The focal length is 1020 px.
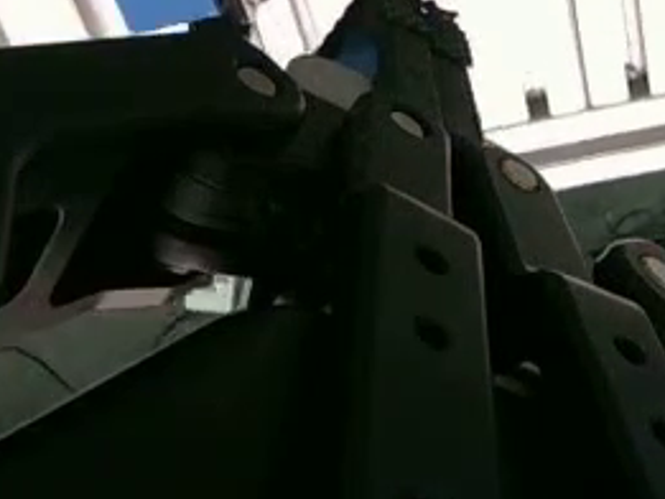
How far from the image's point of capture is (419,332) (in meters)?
0.087

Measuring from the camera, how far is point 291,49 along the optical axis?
39.0 centimetres

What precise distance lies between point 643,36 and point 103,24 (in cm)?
20.9

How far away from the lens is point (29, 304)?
0.307 ft

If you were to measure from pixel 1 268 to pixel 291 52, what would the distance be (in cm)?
32.6

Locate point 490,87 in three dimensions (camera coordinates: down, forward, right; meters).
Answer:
(-0.065, 0.398, 0.063)

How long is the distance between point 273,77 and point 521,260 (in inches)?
1.34

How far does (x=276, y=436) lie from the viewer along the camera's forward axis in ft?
0.257

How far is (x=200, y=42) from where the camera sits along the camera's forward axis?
11.1 centimetres

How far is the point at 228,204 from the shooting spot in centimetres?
10.8

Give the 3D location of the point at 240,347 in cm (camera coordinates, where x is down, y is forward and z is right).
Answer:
(0.8, 8.4, -0.7)

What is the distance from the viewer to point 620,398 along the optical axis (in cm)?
8.8

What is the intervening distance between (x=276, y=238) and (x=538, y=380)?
32 mm

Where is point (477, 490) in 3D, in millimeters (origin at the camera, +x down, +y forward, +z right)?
(16, 73, 10)

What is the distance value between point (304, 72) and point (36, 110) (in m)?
0.047

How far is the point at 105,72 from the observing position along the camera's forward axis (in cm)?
9.9

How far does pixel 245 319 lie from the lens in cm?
8.8
